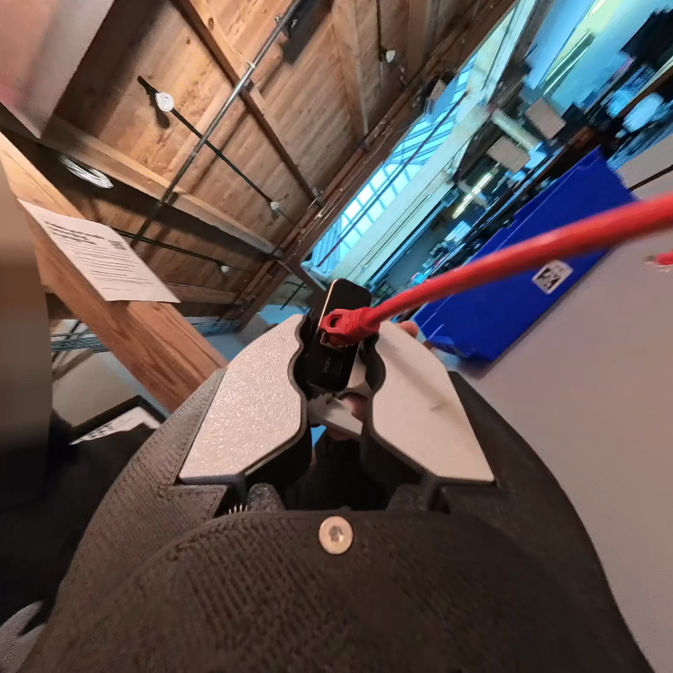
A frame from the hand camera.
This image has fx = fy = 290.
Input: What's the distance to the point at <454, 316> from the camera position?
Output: 378 millimeters
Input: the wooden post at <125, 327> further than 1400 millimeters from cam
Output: No
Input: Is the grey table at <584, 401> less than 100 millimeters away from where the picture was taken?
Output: No
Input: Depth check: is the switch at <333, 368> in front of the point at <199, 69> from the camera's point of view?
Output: Yes
